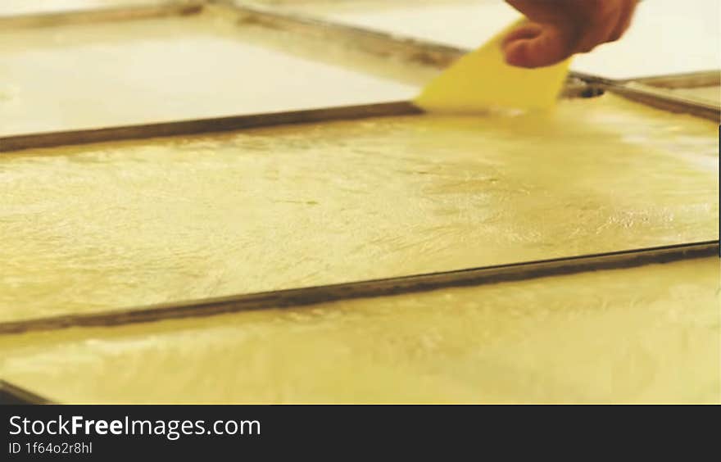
How far does the camera sit from the yellow plastic scraper @ (492, 83) (cm)? A rough figure will do. Return JSON.
Answer: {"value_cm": 118}
